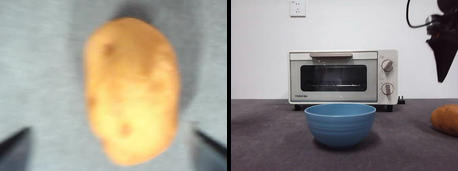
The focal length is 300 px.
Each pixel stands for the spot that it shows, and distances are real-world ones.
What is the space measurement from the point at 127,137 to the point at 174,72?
0.154ft

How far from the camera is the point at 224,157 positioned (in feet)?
0.341

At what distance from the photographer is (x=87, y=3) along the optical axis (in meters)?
0.224

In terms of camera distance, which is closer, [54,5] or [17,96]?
[54,5]

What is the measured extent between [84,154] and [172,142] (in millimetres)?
73

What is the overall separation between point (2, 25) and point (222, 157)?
0.197 meters

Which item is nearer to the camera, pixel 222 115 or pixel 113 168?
pixel 222 115

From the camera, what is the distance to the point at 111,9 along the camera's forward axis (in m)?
0.223

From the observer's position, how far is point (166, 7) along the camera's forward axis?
21.7 centimetres

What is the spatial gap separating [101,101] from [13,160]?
2.97 inches

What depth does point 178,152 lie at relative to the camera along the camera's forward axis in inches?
9.47

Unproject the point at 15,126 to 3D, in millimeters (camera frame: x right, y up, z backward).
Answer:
(-83, -34, -257)

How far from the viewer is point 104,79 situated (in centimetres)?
17.6

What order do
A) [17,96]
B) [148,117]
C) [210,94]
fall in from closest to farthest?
[148,117] → [210,94] → [17,96]

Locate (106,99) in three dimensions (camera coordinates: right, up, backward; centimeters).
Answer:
(-0.4, -0.8, -17.5)

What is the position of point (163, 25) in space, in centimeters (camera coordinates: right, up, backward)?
(3.7, 4.4, -22.0)

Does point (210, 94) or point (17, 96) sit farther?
point (17, 96)

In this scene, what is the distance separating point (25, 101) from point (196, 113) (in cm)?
13.7

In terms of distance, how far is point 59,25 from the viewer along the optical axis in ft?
0.759

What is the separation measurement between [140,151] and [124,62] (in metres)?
0.054

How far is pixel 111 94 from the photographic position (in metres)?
0.173

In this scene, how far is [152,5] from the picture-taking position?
218mm

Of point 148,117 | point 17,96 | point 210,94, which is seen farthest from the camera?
point 17,96
